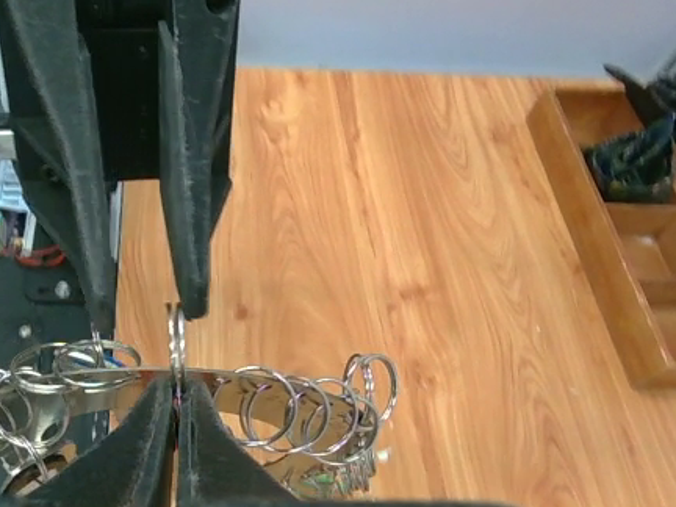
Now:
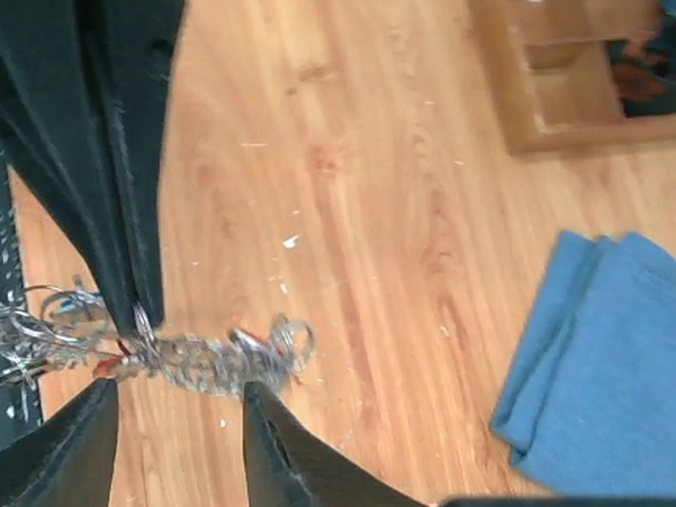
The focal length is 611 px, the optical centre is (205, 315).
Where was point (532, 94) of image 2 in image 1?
[653, 327]
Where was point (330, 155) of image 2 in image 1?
[430, 370]
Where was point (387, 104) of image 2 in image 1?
[491, 326]
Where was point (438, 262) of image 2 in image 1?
[555, 496]
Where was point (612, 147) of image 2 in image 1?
out of view
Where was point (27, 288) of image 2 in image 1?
hidden
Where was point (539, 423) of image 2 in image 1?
out of view
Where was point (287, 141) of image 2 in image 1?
[385, 353]
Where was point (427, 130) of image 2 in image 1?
[536, 355]
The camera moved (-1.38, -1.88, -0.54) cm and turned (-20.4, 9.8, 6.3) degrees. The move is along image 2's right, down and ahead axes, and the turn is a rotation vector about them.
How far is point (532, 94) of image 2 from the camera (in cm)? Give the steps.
Match in image 1: (653, 327)
Lens distortion: too large to triangulate
Depth ≈ 54.9 cm
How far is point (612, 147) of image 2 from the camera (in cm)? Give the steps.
Match in image 1: out of view, so can't triangulate
Depth ≈ 61.0 cm
